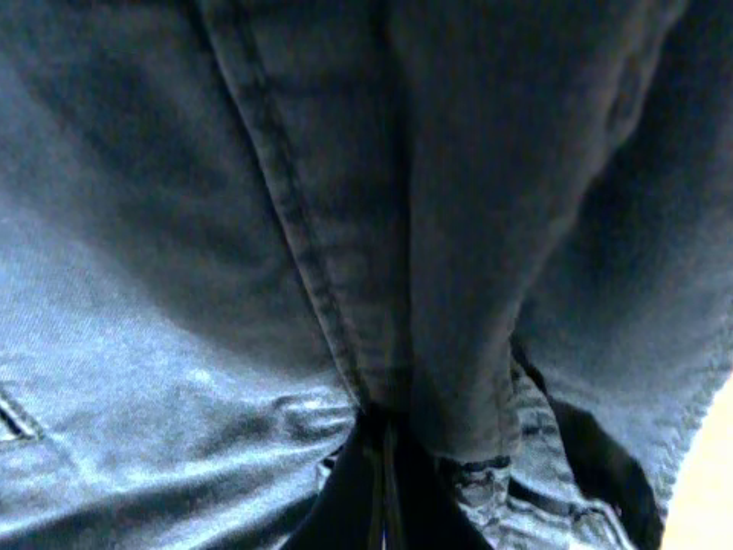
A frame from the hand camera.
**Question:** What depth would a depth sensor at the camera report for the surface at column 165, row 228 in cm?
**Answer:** Approx. 8.2 cm.

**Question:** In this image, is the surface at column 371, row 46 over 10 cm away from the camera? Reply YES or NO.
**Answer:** NO.

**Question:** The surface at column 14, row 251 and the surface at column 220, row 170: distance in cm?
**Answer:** Approx. 3.9 cm.

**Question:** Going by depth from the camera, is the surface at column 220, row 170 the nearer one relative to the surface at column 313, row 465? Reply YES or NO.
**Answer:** YES.

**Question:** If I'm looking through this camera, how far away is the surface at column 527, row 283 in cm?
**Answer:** Approx. 8.6 cm.

